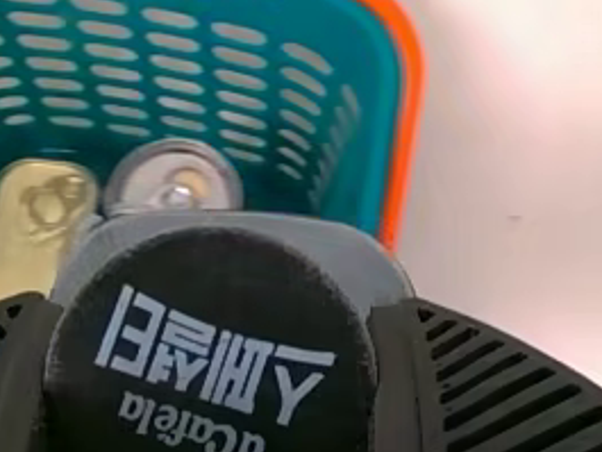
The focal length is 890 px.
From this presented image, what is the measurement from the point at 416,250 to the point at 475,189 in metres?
0.039

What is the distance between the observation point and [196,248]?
10.6cm

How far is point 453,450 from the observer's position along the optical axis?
0.306ft

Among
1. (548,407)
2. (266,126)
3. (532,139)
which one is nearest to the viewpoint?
(548,407)

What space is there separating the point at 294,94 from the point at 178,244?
340 mm

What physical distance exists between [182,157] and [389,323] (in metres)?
0.266

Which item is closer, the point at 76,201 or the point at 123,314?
the point at 123,314

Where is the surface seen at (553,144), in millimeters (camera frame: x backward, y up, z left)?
(-397, 36, -112)

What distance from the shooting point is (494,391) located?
10.2 centimetres

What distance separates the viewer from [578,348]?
0.367 m

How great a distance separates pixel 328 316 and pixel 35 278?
1.252ft

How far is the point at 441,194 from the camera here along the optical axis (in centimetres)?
38.7

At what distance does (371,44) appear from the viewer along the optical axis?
35.1 centimetres

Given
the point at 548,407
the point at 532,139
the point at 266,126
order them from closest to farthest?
the point at 548,407 < the point at 532,139 < the point at 266,126

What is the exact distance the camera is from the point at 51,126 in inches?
20.33

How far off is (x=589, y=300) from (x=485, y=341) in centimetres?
28.0

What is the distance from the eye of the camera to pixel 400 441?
9.4cm

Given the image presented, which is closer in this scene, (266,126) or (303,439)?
(303,439)

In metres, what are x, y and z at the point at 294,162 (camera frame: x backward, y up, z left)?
(-0.491, 0.035, 0.004)

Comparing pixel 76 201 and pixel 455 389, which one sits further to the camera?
pixel 76 201

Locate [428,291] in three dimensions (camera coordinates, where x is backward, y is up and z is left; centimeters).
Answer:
(-37.3, -2.8, -5.3)

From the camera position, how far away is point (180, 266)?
10.6cm
